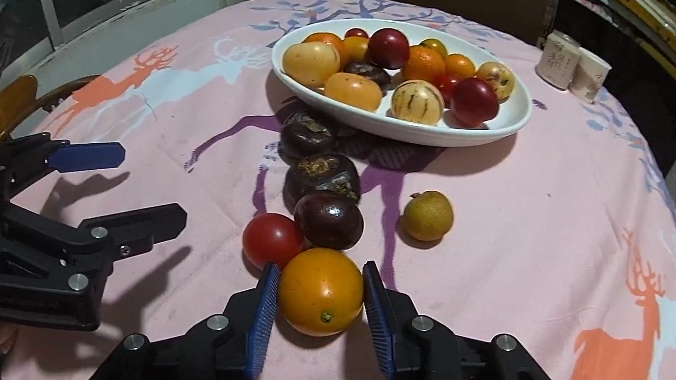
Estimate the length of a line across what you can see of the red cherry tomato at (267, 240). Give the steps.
Real size ≈ 3.0 cm
Opposite edges: (242, 240), (304, 240)
Size in the image = 304 − 242 = 62 px
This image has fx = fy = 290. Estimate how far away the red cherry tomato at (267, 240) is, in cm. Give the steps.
Distance = focal length × real size ÷ size in the image = 290 × 3.0 ÷ 62 = 14.0 cm
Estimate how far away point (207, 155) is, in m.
0.20
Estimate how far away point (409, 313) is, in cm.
8.2
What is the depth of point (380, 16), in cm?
45.1
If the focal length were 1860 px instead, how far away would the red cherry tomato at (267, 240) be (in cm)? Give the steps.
Distance = focal length × real size ÷ size in the image = 1860 × 3.0 ÷ 62 = 90.0 cm
